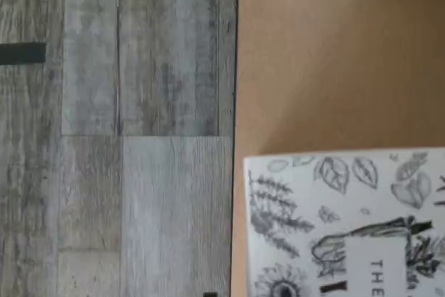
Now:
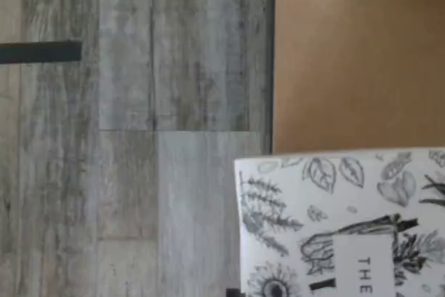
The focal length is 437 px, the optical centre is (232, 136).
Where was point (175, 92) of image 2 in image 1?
[142, 95]
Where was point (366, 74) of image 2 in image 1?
[334, 74]
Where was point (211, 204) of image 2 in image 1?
[178, 213]
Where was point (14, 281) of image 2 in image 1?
out of view
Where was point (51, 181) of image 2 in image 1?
[12, 189]
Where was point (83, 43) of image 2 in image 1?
[48, 44]
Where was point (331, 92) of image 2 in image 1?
[296, 94]
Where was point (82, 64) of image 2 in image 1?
[46, 66]
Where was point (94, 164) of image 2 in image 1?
[56, 170]
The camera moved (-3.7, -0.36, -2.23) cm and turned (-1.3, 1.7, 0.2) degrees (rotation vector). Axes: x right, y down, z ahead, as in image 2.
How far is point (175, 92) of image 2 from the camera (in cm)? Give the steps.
Match in image 1: (142, 95)
Lens distortion: small
With the camera's turn undone = (142, 95) rotated by (1.3, -1.7, -0.2) degrees = (128, 85)
Shift in x = 128 - 175 = -47 px
Pixels from centre = 128 - 232 = -104 px
Depth = (focal length * move right - pixels from centre * move ahead) / shift = (437 * (-3.7) - (-104) * (-2.23)) / (-47) = (-1616.9 - 231.92) / (-47) = -1848.82 / (-47) = 39.3 cm
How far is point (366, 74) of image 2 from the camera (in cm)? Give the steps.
Match in image 1: (334, 74)
Lens distortion: small
With the camera's turn undone = (334, 74) rotated by (1.3, -1.7, -0.2) degrees = (321, 64)
Shift in x = 321 - 366 = -45 px
Pixels from centre = 321 - 232 = 89 px
Depth = (focal length * move right - pixels from centre * move ahead) / shift = (437 * (-3.7) - 89 * (-2.23)) / (-45) = (-1616.9 - (-198.47)) / (-45) = -1418.43 / (-45) = 31.5 cm
